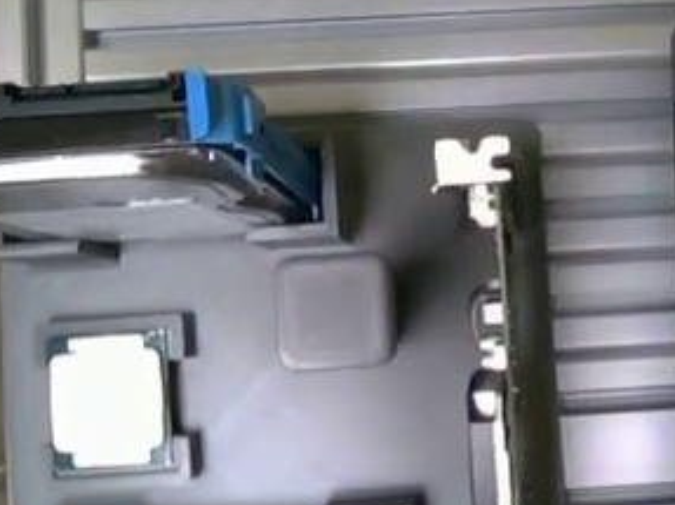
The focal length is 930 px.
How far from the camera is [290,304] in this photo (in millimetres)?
237

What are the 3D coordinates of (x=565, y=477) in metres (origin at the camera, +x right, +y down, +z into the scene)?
(0.093, 0.092, 0.365)

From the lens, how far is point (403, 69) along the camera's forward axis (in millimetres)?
387

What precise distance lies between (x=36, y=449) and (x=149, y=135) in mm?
199

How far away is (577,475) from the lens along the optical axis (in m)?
0.364

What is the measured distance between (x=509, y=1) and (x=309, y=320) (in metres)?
0.205

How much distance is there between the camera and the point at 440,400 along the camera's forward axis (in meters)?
0.365

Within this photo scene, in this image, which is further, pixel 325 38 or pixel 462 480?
pixel 325 38

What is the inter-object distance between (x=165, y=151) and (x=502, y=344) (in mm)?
118

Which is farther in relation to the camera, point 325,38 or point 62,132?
point 325,38

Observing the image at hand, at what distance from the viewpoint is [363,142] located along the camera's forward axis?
0.380 metres

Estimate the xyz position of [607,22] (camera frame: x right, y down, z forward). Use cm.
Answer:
(11.2, -9.6, 37.4)

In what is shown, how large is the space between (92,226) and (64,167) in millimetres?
89

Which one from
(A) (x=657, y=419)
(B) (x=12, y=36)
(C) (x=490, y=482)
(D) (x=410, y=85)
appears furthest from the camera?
(B) (x=12, y=36)

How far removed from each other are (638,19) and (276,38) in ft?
0.493

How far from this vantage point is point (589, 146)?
1.221ft

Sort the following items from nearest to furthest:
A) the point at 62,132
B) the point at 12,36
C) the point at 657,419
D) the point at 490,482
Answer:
the point at 62,132, the point at 490,482, the point at 657,419, the point at 12,36

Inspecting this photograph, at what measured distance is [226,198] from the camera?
0.279 metres

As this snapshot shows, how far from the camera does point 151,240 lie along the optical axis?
38.0 cm

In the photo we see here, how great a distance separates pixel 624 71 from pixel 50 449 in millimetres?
274

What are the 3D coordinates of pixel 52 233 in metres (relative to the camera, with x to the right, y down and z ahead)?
(-0.096, -0.006, 0.337)

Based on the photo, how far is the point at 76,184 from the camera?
0.250 meters

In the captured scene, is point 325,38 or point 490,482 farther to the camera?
point 325,38
